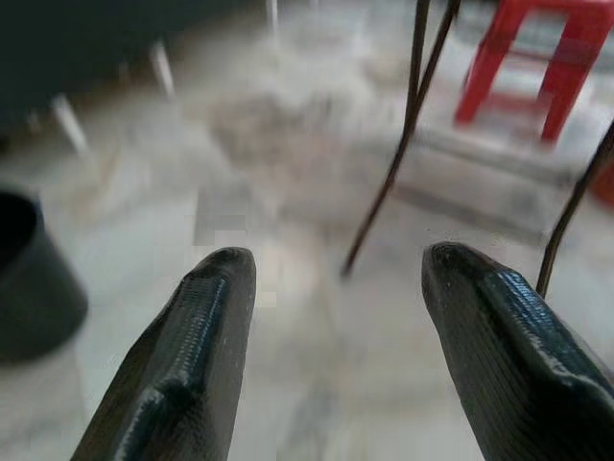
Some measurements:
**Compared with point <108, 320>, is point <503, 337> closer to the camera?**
yes

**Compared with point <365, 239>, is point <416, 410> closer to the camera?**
yes

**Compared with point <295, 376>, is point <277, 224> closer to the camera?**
no

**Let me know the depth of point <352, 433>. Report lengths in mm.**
760 mm

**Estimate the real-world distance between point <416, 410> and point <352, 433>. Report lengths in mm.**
141 mm

